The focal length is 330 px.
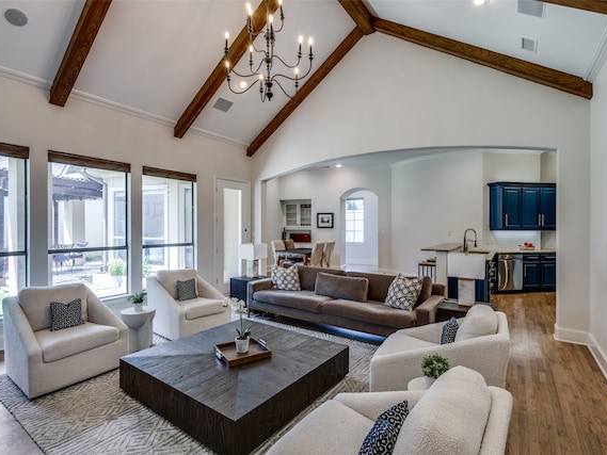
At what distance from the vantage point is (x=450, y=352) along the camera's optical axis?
7.63 feet

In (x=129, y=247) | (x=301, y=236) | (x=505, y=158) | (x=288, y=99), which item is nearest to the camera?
(x=129, y=247)

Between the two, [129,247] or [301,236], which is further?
[301,236]

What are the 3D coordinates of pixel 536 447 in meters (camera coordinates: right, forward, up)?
(1.55, 2.25, -1.47)

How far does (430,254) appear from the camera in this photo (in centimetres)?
846

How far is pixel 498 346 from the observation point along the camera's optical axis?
2.23 m

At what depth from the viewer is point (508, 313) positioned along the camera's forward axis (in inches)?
217

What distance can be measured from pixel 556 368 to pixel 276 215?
8033 mm

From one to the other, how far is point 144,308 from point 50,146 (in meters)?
2.40

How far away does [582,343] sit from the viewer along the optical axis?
409cm

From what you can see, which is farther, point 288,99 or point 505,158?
point 505,158

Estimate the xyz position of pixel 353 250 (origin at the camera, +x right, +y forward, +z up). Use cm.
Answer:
(175, 1165, -83)

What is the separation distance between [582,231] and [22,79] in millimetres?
6957

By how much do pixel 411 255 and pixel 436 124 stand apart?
4520mm

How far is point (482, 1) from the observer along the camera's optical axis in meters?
3.31

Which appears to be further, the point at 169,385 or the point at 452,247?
the point at 452,247

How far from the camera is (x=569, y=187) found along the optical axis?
415 cm

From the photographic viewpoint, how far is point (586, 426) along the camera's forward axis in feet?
8.12

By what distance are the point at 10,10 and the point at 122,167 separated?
6.88 feet

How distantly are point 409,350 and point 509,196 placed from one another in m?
5.96

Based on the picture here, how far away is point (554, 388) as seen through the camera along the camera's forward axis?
3.02 metres

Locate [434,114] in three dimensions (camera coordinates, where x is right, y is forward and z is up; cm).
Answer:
(191, 487, 165)

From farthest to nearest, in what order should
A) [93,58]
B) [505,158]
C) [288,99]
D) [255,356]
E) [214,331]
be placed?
1. [505,158]
2. [288,99]
3. [93,58]
4. [214,331]
5. [255,356]
